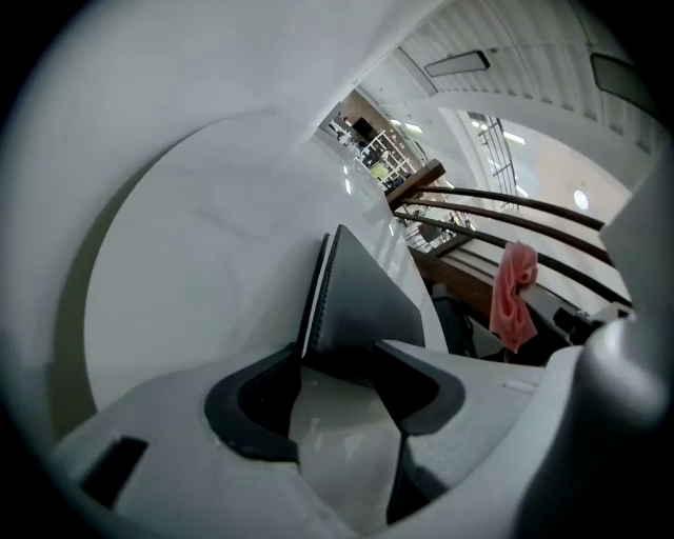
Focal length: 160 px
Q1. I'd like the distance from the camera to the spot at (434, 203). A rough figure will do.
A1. The depth is 1254 millimeters.

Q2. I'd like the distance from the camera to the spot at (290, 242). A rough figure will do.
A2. The depth is 160 millimeters.

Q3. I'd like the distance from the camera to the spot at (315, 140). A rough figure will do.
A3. The depth is 478 millimeters.

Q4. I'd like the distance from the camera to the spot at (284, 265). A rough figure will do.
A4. The depth is 140 millimeters.

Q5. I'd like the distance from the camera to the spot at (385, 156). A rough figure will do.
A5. The depth is 4836 millimeters.

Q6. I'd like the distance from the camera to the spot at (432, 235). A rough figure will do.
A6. The depth is 3240 millimeters.

